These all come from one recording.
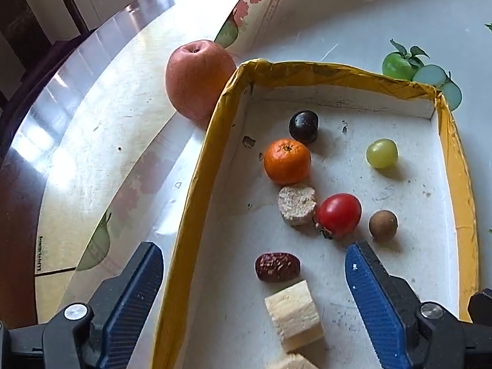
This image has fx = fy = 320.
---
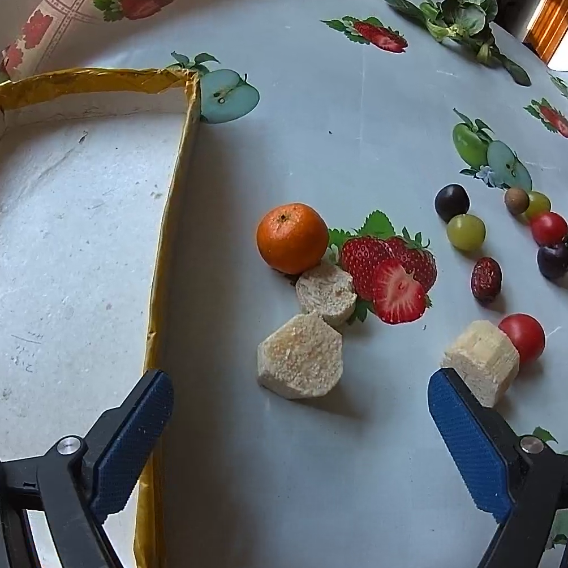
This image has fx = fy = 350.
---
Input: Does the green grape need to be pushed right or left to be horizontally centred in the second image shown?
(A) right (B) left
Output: (B) left
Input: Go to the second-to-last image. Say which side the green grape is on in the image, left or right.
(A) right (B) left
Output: (A) right
